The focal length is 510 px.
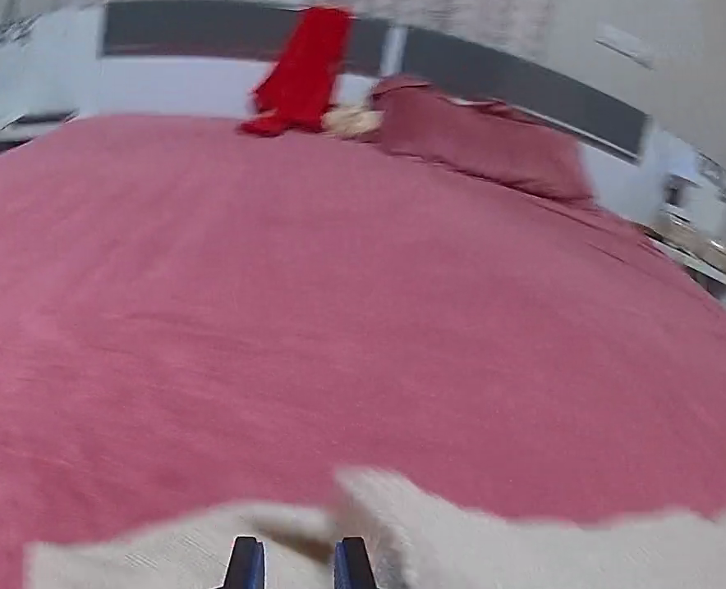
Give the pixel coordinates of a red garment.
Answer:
(305, 75)

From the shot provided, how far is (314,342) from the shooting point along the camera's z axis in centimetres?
27.7

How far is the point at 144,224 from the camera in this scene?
1.236 ft

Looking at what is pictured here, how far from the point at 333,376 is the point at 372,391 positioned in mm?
21

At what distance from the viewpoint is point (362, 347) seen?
28.2 centimetres

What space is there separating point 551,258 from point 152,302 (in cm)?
36.5

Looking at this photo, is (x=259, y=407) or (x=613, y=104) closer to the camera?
(x=259, y=407)

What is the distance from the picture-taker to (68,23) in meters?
1.206

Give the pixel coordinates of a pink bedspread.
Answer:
[227, 305]

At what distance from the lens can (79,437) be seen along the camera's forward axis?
18.8 cm

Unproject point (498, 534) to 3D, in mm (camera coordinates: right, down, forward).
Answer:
(51, 83, 162)

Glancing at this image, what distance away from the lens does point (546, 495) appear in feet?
0.700

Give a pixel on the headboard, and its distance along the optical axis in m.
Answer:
[515,67], 1.401 m

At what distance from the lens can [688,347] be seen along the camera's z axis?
39.4 centimetres

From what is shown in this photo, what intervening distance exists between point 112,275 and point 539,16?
158.1 cm

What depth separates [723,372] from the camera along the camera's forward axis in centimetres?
37.5

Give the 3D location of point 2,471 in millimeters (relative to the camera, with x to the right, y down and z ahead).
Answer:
(-151, 67, 162)

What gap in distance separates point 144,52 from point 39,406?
4.741ft

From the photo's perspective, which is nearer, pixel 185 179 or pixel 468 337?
pixel 468 337

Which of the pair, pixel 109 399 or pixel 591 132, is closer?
pixel 109 399
